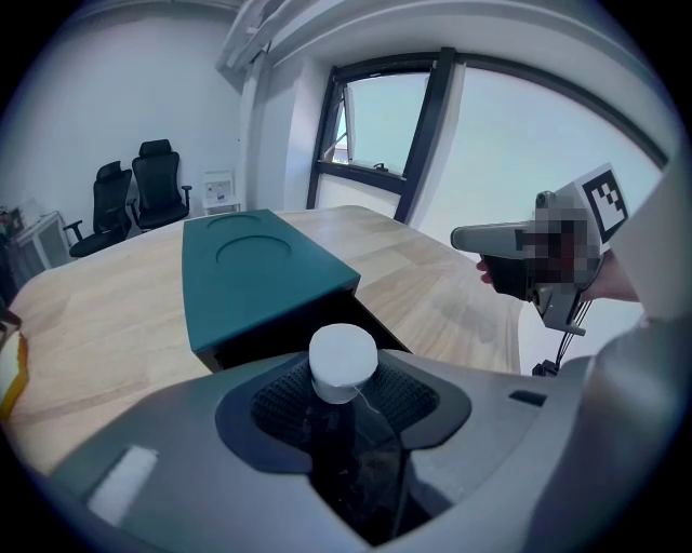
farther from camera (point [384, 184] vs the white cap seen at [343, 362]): point [384, 184]
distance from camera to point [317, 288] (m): 0.138
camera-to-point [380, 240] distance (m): 0.462
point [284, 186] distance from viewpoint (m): 1.244
